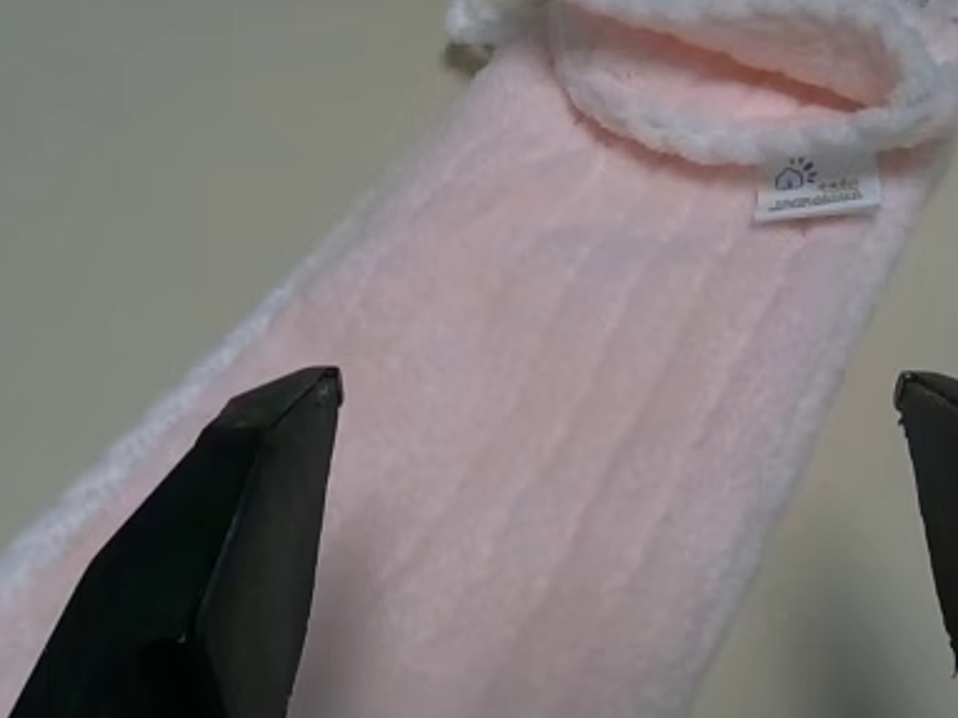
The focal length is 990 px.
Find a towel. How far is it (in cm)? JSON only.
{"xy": [589, 361], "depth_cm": 20.7}
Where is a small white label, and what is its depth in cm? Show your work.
Location: (829, 186)
Edge pixels: (759, 191), (879, 181)
Size in the image = √((879 - 759)² + (191 - 181)²) = 120 px
Real size ≈ 2.8 cm
Distance from the camera = focal length · real size / size in the image = 990 · 2.8 / 120 = 23.1 cm
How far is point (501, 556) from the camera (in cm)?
18.3
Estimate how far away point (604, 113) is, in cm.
23.8
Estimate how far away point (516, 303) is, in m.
0.221
